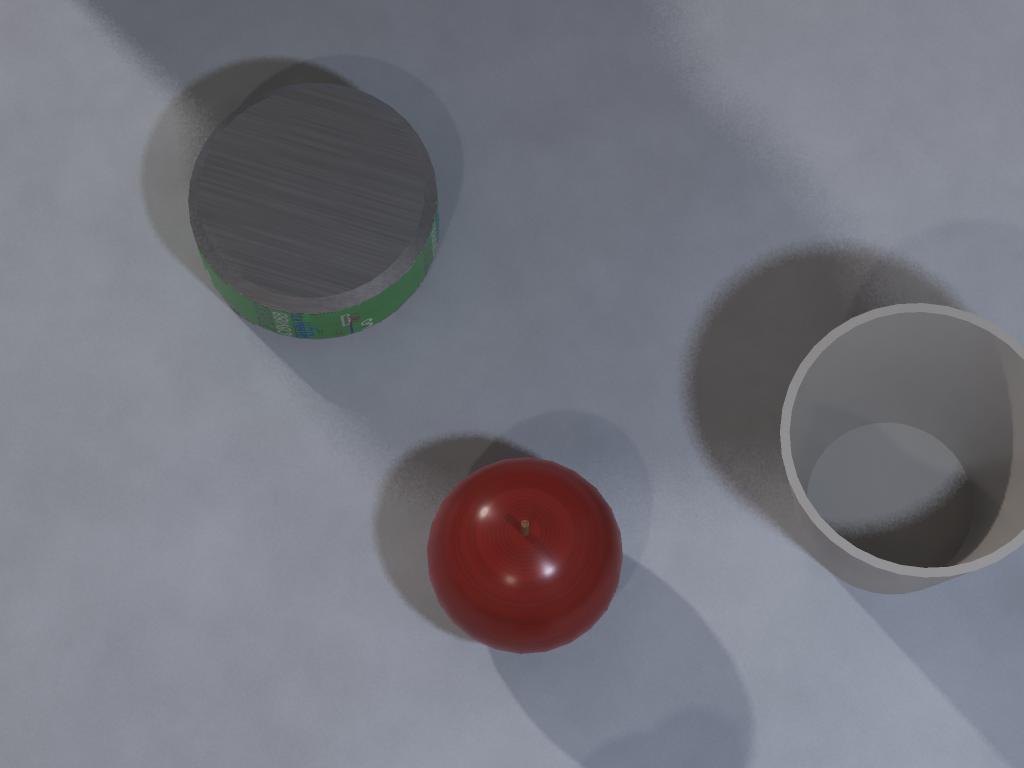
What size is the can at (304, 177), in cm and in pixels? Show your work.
Real size ≈ 8.8 cm
Endpoints: (275, 89), (356, 331)
Size in the image = sqrt((356 - 275)^2 + (331 - 89)^2) = 255 px
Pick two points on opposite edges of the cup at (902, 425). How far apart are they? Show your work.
Real size ≈ 9.5 cm
Endpoints: (902, 304), (902, 593)
Size in the image = 593 - 304 = 289 px
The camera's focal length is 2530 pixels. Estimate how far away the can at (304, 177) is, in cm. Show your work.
Distance from the camera = focal length * real size / size in the image = 2530 * 8.8 / 255 = 87.3 cm
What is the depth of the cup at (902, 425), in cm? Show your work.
Distance from the camera = focal length * real size / size in the image = 2530 * 9.5 / 289 = 83.2 cm
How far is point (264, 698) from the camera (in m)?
0.840
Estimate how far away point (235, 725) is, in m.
0.837
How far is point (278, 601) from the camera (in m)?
0.850
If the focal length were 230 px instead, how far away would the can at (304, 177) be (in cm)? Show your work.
Distance from the camera = focal length * real size / size in the image = 230 * 8.8 / 255 = 7.9 cm
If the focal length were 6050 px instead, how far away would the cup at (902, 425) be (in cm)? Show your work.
Distance from the camera = focal length * real size / size in the image = 6050 * 9.5 / 289 = 198.9 cm
